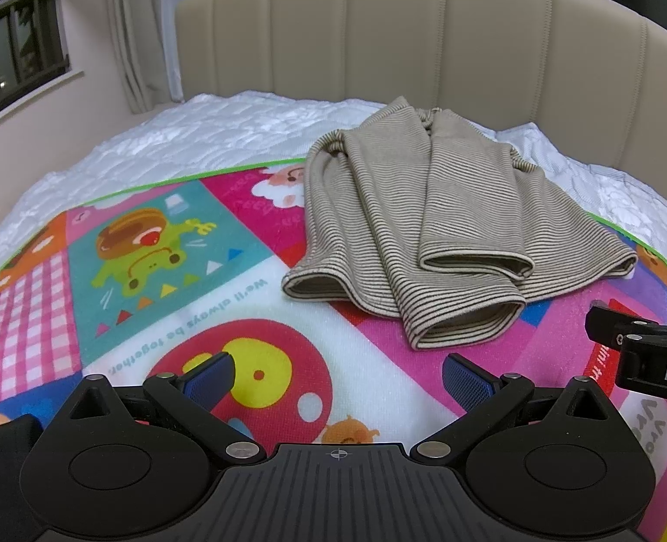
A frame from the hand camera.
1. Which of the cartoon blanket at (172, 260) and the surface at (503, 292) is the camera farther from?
the cartoon blanket at (172, 260)
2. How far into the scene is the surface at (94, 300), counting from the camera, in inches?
9.1 in
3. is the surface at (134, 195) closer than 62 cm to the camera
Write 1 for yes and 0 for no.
1
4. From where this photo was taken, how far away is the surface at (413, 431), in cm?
16.1 cm
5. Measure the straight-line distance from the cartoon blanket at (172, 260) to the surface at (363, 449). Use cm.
25.4 cm
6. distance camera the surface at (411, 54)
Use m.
0.462 m
